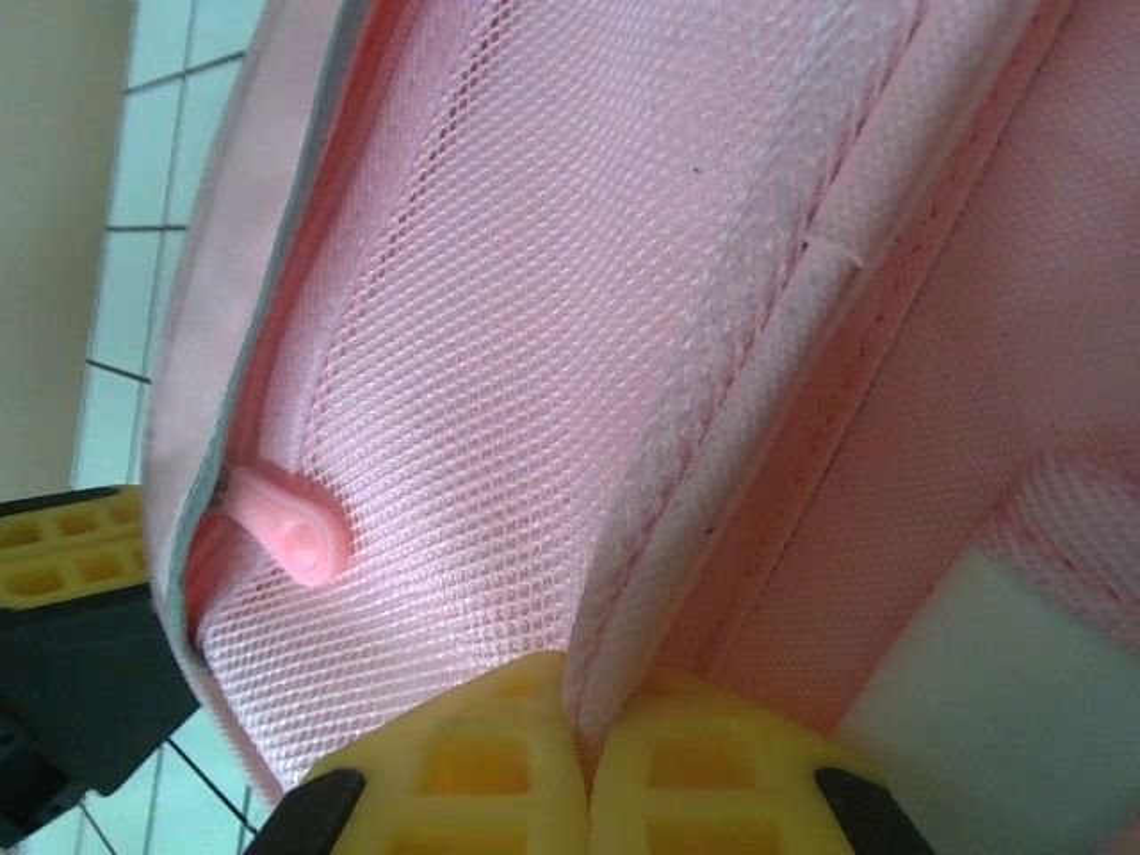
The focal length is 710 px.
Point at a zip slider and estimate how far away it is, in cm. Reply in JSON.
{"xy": [298, 533], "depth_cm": 13.4}
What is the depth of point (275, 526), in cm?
13.5
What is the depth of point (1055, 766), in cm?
7.2
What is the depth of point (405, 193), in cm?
12.5
